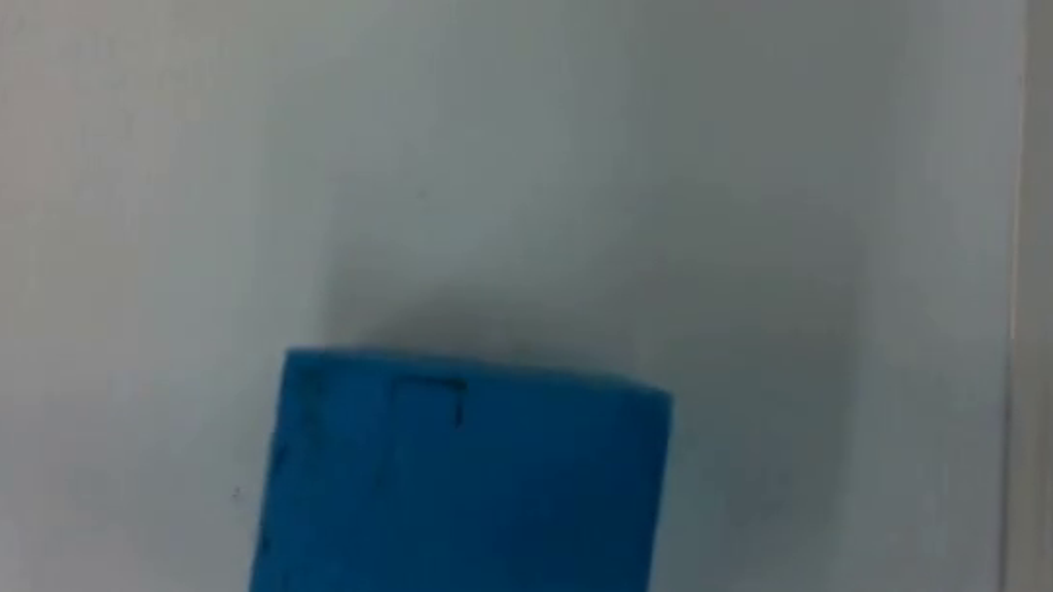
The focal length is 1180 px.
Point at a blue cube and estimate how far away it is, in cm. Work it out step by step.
Location: (448, 561)
Edges: (259, 539), (647, 591)
Size in the image = √((647 - 259)² + (591 - 539)²) = 391 px
Actual size ≈ 4.6 cm
Distance = focal length · actual size / size in the image = 1180 · 4.6 / 391 = 13.9 cm
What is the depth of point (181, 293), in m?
0.194
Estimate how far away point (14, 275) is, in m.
0.195
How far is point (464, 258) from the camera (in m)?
0.194
